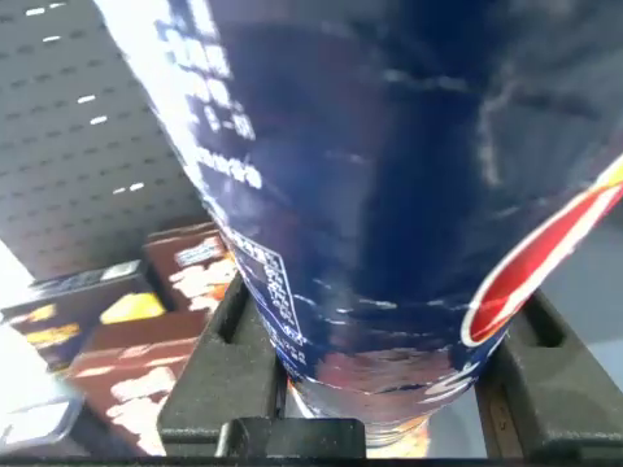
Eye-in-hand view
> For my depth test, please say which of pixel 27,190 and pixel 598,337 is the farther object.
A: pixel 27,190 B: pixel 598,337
A
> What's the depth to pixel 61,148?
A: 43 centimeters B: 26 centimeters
A
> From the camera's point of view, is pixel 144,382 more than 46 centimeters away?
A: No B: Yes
A
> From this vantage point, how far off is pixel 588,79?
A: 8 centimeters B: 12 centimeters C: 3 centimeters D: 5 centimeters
C
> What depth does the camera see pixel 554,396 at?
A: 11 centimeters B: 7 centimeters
B
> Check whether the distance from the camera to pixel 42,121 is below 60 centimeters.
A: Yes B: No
A
